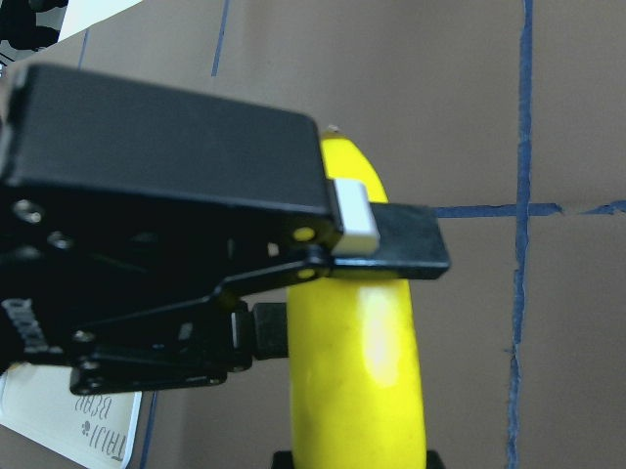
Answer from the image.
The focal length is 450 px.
Query: Pixel x=526, y=281 nearer to the lens than pixel x=221, y=114?
Result: No.
Query: Camera distance of pixel x=463, y=156? Round it.
Result: 39 centimetres.
Query: What depth does the camera see pixel x=594, y=112 at? Round it.
Result: 34 centimetres.
Query: i need the depth for pixel x=445, y=66
Round it.
Result: 42 centimetres.
Query: Say whether pixel x=240, y=114 is located less than 18 centimetres from the camera that shot this.
Result: Yes.
